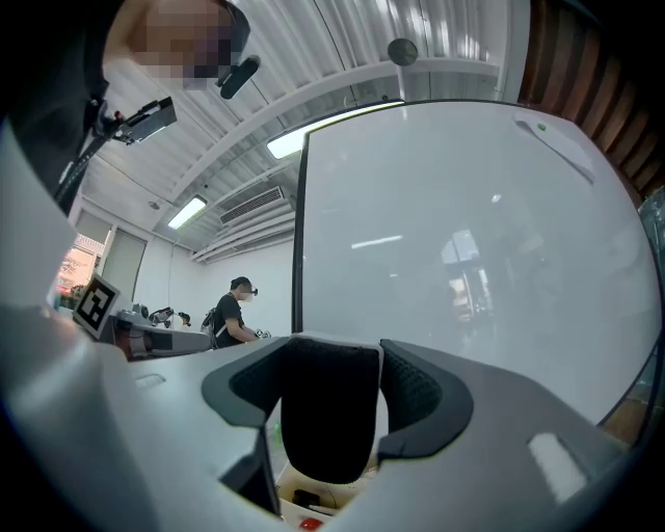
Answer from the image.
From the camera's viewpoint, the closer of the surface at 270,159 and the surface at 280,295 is the surface at 270,159.
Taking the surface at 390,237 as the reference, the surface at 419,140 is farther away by 36 millimeters.
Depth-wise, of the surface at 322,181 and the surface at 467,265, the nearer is the surface at 467,265.
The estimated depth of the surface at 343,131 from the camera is 347 millimeters.
